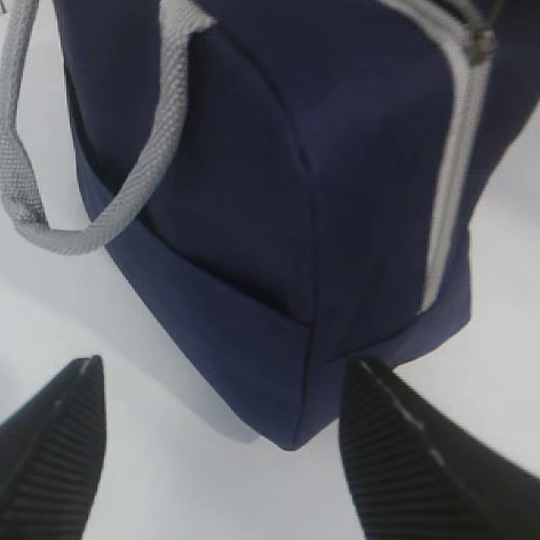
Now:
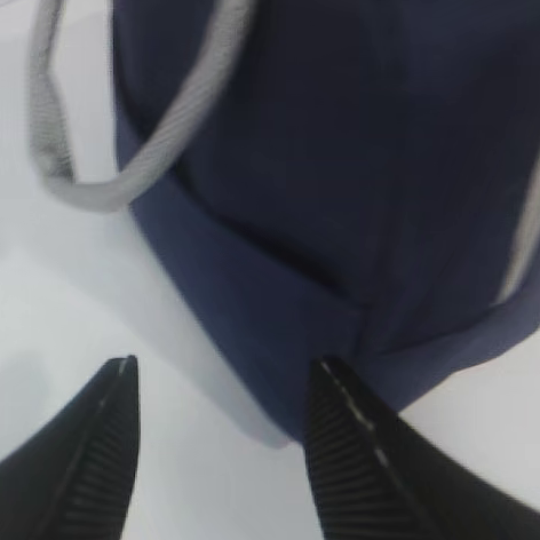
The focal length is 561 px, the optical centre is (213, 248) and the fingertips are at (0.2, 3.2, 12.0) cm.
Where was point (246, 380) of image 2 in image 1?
[214, 386]
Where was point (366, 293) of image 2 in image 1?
[309, 319]
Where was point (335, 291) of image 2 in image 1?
[284, 313]
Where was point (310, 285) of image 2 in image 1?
[263, 312]
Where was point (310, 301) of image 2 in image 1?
[264, 325]
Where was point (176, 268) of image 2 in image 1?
[145, 291]
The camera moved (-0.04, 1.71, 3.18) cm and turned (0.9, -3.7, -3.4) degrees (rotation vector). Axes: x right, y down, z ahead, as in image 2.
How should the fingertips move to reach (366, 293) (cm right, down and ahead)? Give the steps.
Match in image 1: (309, 319)
Lens distortion: small
Corrected for the turn = (309, 319) rotated by (-0.9, 3.7, 3.4) degrees = (342, 336)
Shift in y = 336 - 293 = 43 px
Pixels from centre = 336 - 248 = 88 px
Depth = (focal length × move down - pixels from centre × move ahead) / shift = (561 × 1.71 - 88 × 3.18) / 43 = (959.31 - 279.84) / 43 = 679.47 / 43 = 15.8 cm
Right of the camera = (x - centre x) × depth / focal length = (366 - 213) × 15.8 / 561 = 4.3 cm
Down from the camera = (y - centre y) × depth / focal length = (293 - 248) × 15.8 / 561 = 1.3 cm
Offset = (right, down, depth) - fingertips = (4.3, 1.3, 15.8) - (0.2, 3.2, 12.0) = (4.1, -1.9, 3.8) cm
Between the fingers? no
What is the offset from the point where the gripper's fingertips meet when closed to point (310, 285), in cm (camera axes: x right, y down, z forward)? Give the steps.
Match in image 1: (263, 312)
Lens distortion: small
Corrected for the turn = (263, 312) rotated by (-0.9, 3.7, 3.4) degrees = (296, 325)
Shift in y = 325 - 285 = 40 px
Pixels from centre = 325 - 248 = 77 px
Depth = (focal length × move down - pixels from centre × move ahead) / shift = (561 × 1.71 - 77 × 3.18) / 40 = (959.31 - 244.86) / 40 = 714.45 / 40 = 17.9 cm
Right of the camera = (x - centre x) × depth / focal length = (310 - 213) × 17.9 / 561 = 3.1 cm
Down from the camera = (y - centre y) × depth / focal length = (285 - 248) × 17.9 / 561 = 1.2 cm
Offset = (right, down, depth) - fingertips = (3.1, 1.2, 17.9) - (0.2, 3.2, 12.0) = (2.9, -2.0, 5.9) cm
Between the fingers? no
